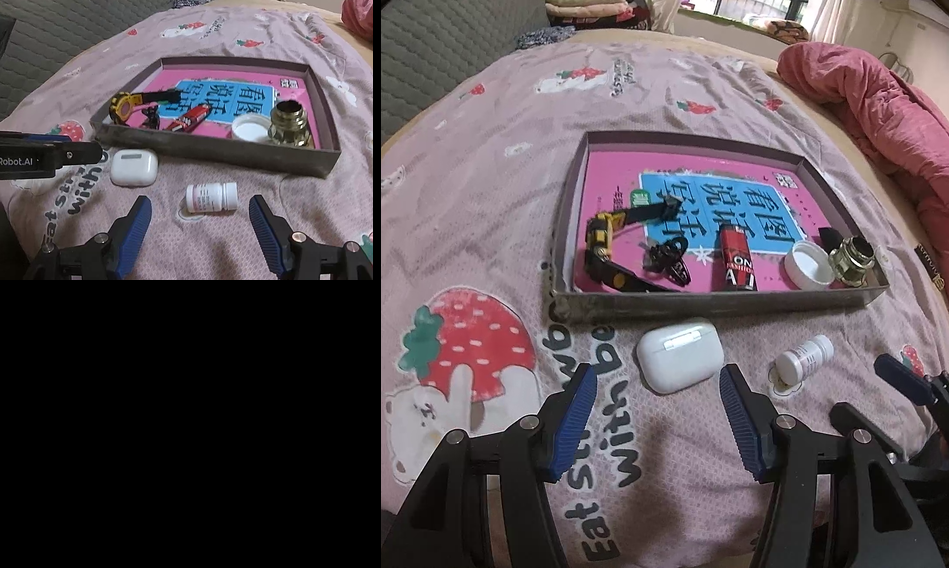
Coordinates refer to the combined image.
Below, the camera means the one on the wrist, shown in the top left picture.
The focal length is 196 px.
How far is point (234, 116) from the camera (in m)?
0.252
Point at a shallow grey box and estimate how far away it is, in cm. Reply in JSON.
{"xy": [220, 153], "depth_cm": 19.7}
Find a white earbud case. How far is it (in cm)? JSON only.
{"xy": [134, 167], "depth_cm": 21.0}
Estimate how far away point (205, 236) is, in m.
0.161
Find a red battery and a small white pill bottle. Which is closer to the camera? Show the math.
Red battery: pixel (188, 119), depth ~ 22.4 cm
Small white pill bottle: pixel (212, 197), depth ~ 16.8 cm
Compare the depths: 16.8 < 22.4
Answer: small white pill bottle
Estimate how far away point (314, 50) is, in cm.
41.9
